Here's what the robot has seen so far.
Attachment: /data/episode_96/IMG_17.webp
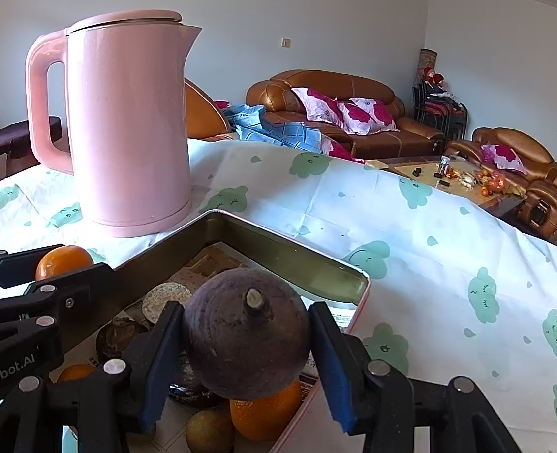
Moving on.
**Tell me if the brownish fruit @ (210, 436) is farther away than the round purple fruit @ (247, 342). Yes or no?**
Yes.

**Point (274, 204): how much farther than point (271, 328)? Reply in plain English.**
How much farther point (274, 204) is than point (271, 328) from the camera: 0.257 m.

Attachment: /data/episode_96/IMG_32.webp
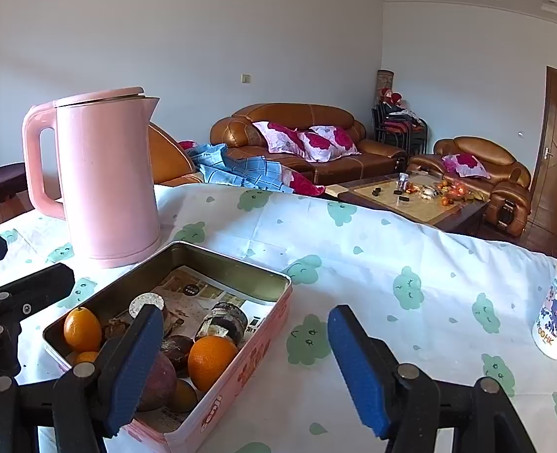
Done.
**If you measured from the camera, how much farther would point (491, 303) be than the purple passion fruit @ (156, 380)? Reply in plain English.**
Behind the purple passion fruit @ (156, 380), at a greater camera distance, sits point (491, 303), by 0.166 m.

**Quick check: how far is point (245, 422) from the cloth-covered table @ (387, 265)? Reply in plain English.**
Between point (245, 422) and the cloth-covered table @ (387, 265), the distance is 0.279 m.

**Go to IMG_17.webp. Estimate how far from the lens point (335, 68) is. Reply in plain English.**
The distance between the lens and point (335, 68) is 2.914 m.

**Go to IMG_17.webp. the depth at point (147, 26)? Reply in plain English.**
Point (147, 26) has a depth from the camera of 0.204 m.

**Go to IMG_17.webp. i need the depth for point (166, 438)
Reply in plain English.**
Measured from the camera, point (166, 438) is 0.132 m away.

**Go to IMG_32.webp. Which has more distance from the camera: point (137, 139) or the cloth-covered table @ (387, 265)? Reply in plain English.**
Of the cloth-covered table @ (387, 265) and point (137, 139), the more distant from the viewpoint is the cloth-covered table @ (387, 265).

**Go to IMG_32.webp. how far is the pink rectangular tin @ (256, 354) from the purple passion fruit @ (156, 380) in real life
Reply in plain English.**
The distance separating the purple passion fruit @ (156, 380) and the pink rectangular tin @ (256, 354) is roughly 0.090 m.

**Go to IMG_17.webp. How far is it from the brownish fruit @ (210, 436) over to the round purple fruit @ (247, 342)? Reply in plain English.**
The actual distance between the brownish fruit @ (210, 436) and the round purple fruit @ (247, 342) is close to 0.078 m.

